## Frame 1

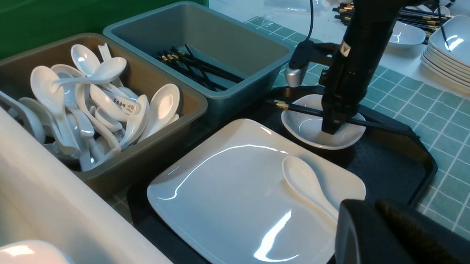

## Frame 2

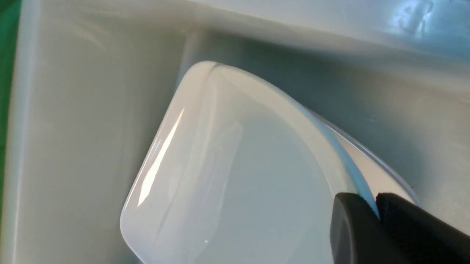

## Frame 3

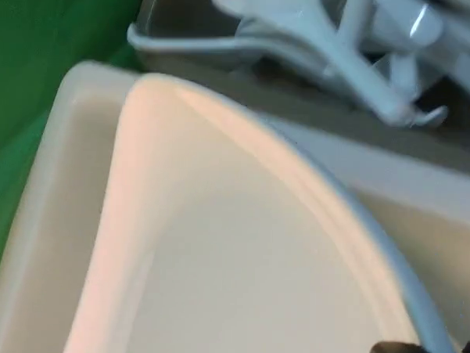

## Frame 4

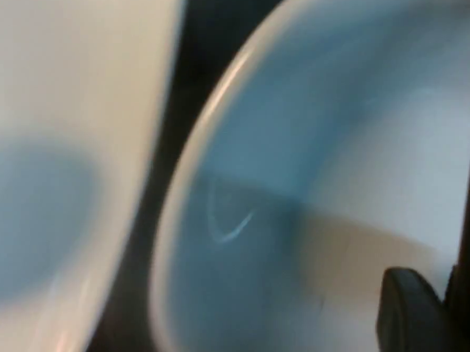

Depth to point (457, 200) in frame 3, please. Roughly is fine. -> About 293 millimetres
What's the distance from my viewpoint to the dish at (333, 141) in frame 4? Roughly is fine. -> About 111 millimetres
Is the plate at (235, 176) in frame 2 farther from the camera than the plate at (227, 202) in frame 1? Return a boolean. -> False
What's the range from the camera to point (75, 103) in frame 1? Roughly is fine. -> About 535 millimetres
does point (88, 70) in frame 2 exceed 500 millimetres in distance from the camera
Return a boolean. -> False
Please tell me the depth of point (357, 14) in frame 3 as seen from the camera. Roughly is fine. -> About 412 millimetres
